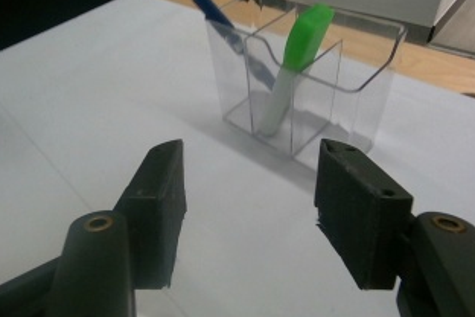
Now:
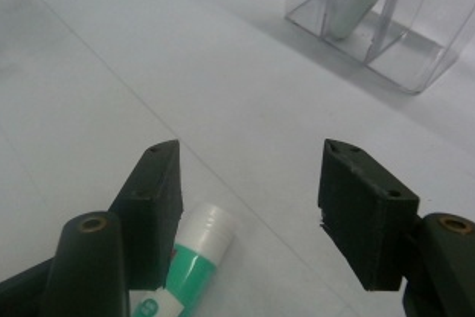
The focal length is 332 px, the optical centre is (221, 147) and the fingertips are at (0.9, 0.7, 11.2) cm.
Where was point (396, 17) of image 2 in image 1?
[315, 111]
